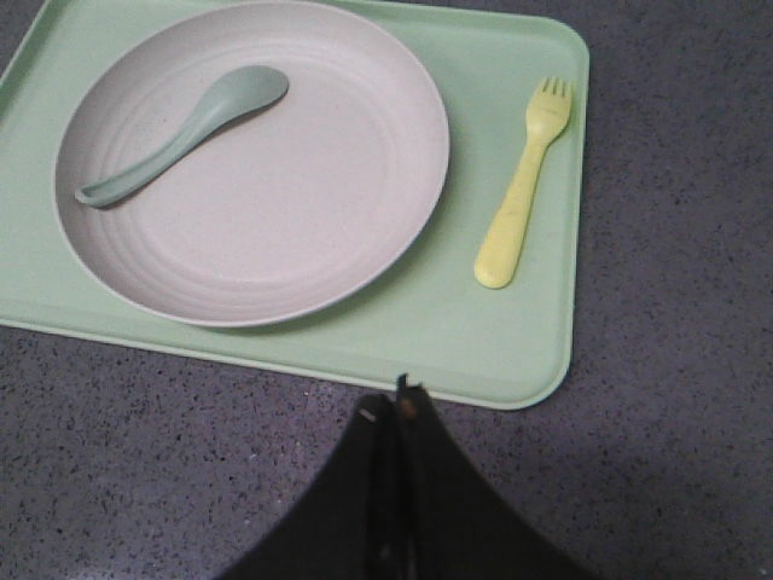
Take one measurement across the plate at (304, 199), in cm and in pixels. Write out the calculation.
Real size ≈ 22.3 cm
Edge pixels: (57, 163), (447, 163)
Size in pixels = 447 − 57 = 390 px
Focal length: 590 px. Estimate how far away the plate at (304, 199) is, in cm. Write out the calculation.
Depth = focal length × real size ÷ size in pixels = 590 × 22.3 ÷ 390 = 33.7 cm
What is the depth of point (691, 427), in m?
0.29
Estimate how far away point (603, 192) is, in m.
0.36
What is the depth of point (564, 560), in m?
0.06
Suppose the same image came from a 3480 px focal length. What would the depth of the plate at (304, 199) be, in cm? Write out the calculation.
Depth = focal length × real size ÷ size in pixels = 3480 × 22.3 ÷ 390 = 199.0 cm
